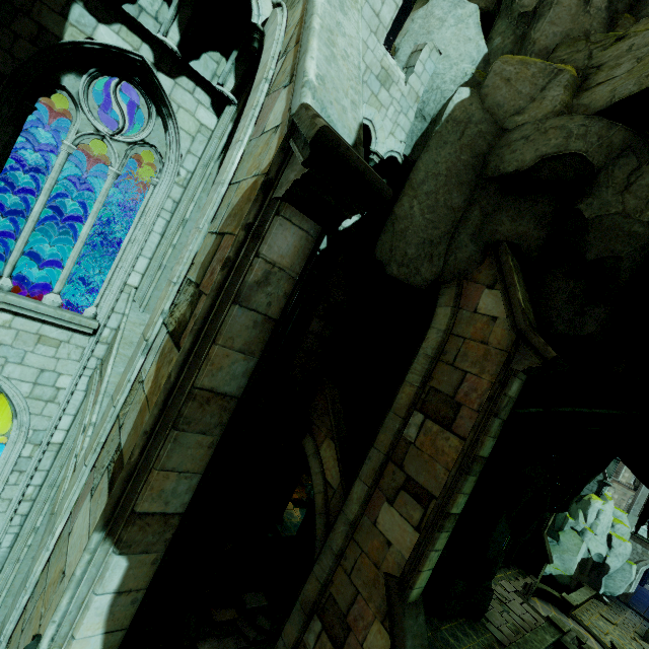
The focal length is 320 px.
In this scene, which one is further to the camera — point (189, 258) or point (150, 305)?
point (150, 305)

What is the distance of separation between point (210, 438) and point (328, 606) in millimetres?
7051

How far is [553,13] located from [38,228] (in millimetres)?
15421

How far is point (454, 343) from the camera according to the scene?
751 centimetres

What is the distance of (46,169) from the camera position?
669 cm

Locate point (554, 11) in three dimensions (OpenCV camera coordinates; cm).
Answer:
(580, -789, 819)

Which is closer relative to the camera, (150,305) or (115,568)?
(115,568)

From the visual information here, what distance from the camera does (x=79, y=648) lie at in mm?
3004

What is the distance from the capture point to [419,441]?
7297mm

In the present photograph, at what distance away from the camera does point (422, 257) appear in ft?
27.3

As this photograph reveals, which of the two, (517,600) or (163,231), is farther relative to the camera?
(517,600)

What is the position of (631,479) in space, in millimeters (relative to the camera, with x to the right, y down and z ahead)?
(46261, 23322, 48938)

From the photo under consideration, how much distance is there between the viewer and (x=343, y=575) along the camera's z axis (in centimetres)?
750

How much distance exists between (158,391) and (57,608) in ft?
6.92

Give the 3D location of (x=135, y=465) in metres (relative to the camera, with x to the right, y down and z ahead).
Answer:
(-1.76, 1.32, 3.02)

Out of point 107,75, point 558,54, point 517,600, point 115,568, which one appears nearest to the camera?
point 115,568

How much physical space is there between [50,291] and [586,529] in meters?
43.3

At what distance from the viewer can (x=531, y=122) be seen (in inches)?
281

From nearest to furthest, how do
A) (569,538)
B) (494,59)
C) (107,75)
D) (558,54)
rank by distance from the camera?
(107,75)
(558,54)
(494,59)
(569,538)

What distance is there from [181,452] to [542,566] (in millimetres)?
30756

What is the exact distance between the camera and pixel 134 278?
729 centimetres

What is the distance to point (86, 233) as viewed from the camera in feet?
22.7

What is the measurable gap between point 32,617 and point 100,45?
350 inches
